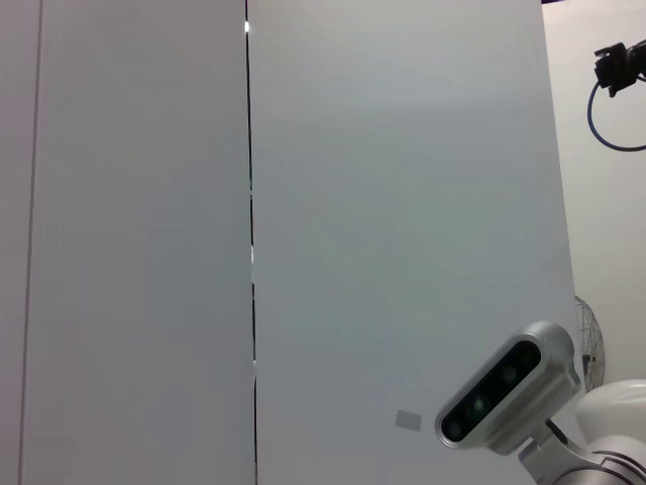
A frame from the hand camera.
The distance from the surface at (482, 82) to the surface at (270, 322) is 42.5 cm.
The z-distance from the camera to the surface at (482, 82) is 80.1 cm.
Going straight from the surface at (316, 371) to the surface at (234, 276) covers 16.6 cm.
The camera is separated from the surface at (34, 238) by 47.3 cm.
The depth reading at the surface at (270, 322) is 84.2 cm.
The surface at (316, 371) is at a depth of 81.4 cm.
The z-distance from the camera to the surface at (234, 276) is 81.0 cm.
